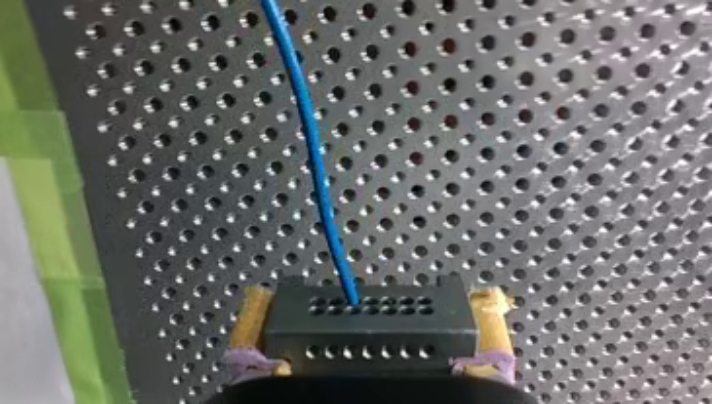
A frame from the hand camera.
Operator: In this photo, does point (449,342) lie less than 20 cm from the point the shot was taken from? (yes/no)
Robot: Yes.
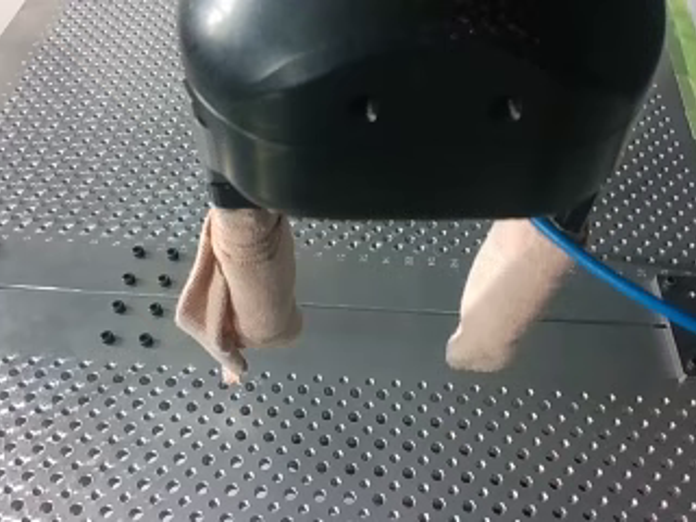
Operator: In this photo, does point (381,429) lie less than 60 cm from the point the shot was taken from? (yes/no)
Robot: Yes.
